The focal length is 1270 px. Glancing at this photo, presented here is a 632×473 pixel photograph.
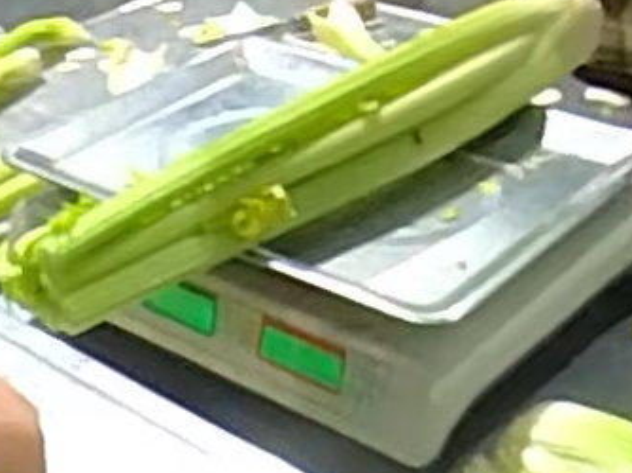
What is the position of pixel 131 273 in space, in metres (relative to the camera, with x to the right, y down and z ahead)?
(-0.090, 0.018, 0.615)

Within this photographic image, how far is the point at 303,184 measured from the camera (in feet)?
2.25

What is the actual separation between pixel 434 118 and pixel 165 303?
0.19m

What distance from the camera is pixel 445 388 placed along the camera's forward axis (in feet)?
2.04

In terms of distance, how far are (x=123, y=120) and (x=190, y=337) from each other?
0.19m

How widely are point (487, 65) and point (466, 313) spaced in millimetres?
207

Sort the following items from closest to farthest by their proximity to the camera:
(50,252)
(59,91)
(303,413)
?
(50,252) < (303,413) < (59,91)

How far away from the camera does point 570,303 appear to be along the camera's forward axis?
2.284ft

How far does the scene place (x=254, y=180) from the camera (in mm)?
668

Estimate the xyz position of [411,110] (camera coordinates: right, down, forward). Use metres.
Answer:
(0.054, -0.071, 0.729)

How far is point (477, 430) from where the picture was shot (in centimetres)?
64.1

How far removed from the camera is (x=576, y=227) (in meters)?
0.68

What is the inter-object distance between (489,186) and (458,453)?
6.90 inches

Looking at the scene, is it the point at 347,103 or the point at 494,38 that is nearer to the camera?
the point at 347,103

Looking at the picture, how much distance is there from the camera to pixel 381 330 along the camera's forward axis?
630mm

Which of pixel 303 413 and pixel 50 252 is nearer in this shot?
pixel 50 252

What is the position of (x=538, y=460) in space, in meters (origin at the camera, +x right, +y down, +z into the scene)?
(0.105, 0.106, 0.604)

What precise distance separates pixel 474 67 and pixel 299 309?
0.657 feet

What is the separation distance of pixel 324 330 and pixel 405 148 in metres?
0.13

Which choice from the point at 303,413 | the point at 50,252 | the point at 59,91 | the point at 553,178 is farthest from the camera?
the point at 59,91

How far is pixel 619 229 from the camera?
2.380 ft

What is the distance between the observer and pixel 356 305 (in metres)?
0.64

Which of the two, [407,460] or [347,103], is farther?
[347,103]
